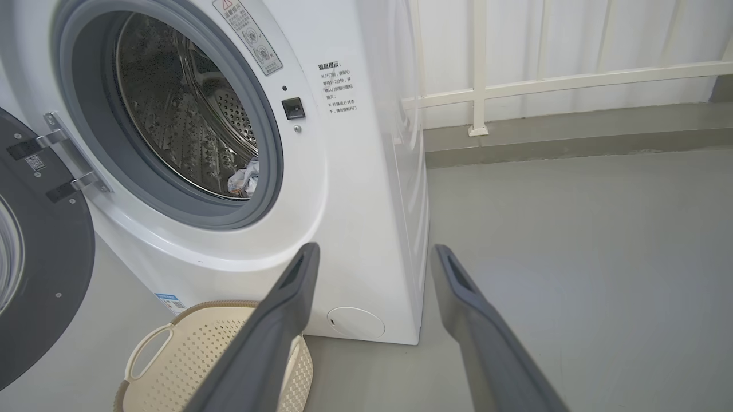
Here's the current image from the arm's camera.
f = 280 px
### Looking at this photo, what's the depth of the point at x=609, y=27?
86.1 cm

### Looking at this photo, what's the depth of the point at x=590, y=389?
39.9 cm

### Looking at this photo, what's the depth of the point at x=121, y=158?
42.4 cm

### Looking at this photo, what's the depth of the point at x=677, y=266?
53.2 cm

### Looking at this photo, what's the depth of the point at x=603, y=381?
40.4 cm

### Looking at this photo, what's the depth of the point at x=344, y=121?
28.4 cm

